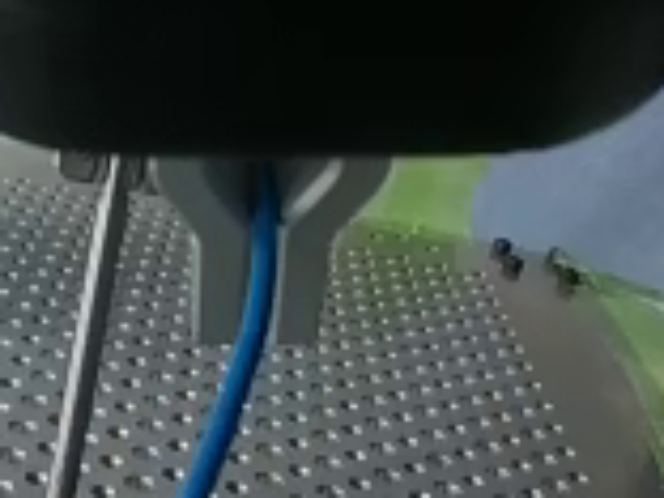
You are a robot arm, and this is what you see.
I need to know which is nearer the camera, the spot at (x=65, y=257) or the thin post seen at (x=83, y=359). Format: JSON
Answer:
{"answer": "thin post seen at (x=83, y=359)"}
